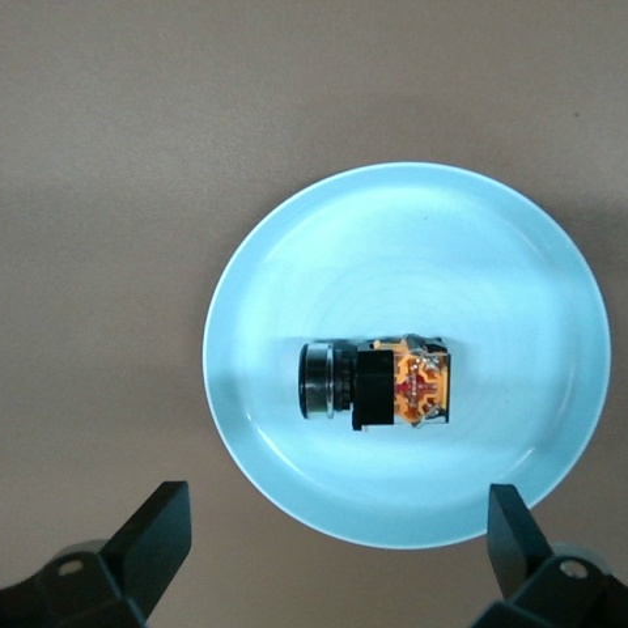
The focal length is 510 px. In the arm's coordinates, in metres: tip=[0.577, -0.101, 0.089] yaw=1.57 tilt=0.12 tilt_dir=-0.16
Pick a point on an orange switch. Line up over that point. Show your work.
Orange switch: at (377, 383)
Where the gripper would land: (350, 429)
Error right in the image ~ 0.012 m
Error up in the image ~ 0.021 m
Image right, in the arm's axes = (cos(yaw), sin(yaw)) = (cos(1.57), sin(1.57)) = (0.001, 1.000)
Image up, in the arm's axes = (-sin(yaw), cos(yaw)) = (-1.000, 0.001)
Move = error right * image right + error up * image up = 0.012 * (0.001, 1.000) + 0.021 * (-1.000, 0.001) = (-0.021, 0.012) m
Target = tip + move = (0.577, -0.101) + (-0.021, 0.012) = (0.556, -0.089) m
Length of the move = sqrt((-0.021)**2 + 0.012**2) = 0.024 m
Already lined up (within 0.02 m)? 0.024 >= 0.02, so no
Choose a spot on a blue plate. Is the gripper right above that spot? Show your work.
Blue plate: at (523, 263)
Where the gripper would land: (350, 429)
Error right in the image ~ 0.080 m
Error up in the image ~ 0.071 m
Image right, in the arm's axes = (cos(yaw), sin(yaw)) = (cos(1.57), sin(1.57)) = (0.001, 1.000)
Image up, in the arm's axes = (-sin(yaw), cos(yaw)) = (-1.000, 0.001)
Move = error right * image right + error up * image up = 0.080 * (0.001, 1.000) + 0.071 * (-1.000, 0.001) = (-0.071, 0.080) m
Target = tip + move = (0.577, -0.101) + (-0.071, 0.080) = (0.506, -0.021) m
Length of the move = sqrt((-0.071)**2 + 0.080**2) = 0.107 m
Lined up (within 0.02 m)? 0.107 >= 0.02, so no
